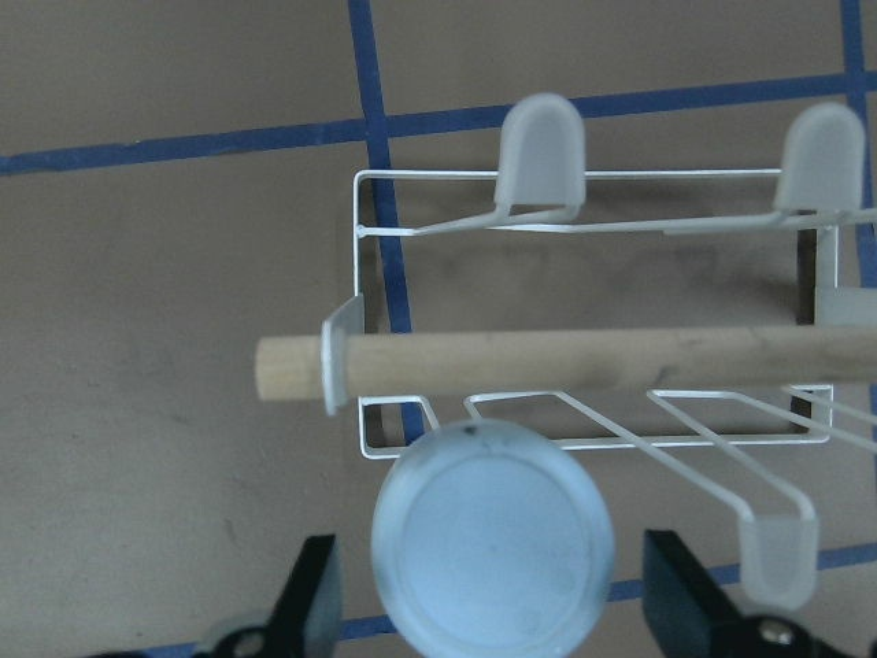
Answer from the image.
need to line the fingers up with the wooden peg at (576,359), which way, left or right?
right
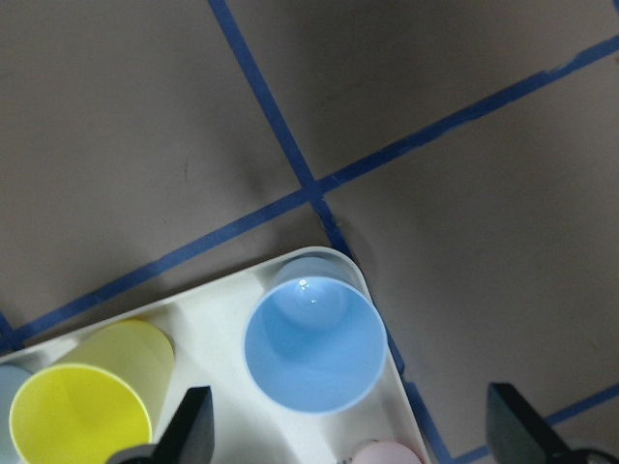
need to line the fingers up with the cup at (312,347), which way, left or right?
left
